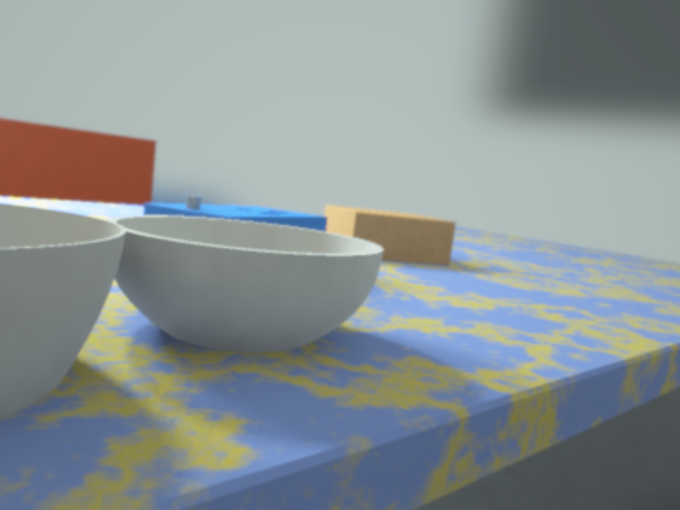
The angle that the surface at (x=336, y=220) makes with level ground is 90°.
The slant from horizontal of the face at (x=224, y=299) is 68°.
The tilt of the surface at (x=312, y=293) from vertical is 16°.
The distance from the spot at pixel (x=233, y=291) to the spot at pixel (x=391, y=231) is 0.375 meters.
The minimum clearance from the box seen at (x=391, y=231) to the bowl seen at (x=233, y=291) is 0.241 meters.
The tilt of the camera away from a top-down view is 83°.
